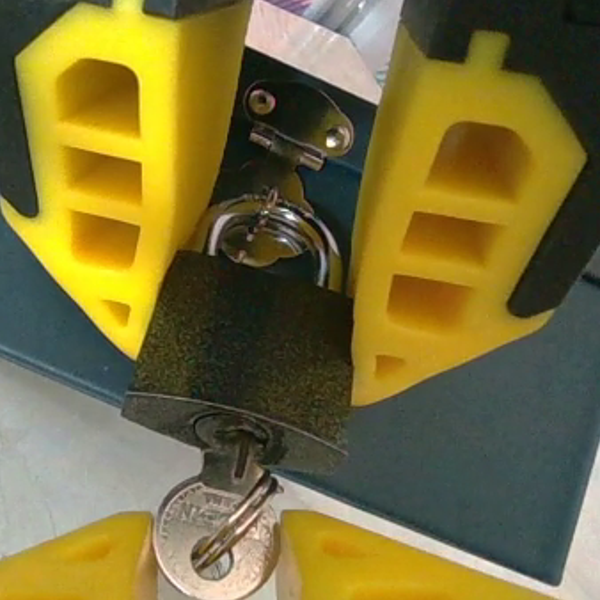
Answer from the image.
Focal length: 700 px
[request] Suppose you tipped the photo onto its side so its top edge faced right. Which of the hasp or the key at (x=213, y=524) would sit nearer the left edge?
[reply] The key
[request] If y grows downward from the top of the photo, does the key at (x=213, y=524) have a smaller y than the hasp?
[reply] No
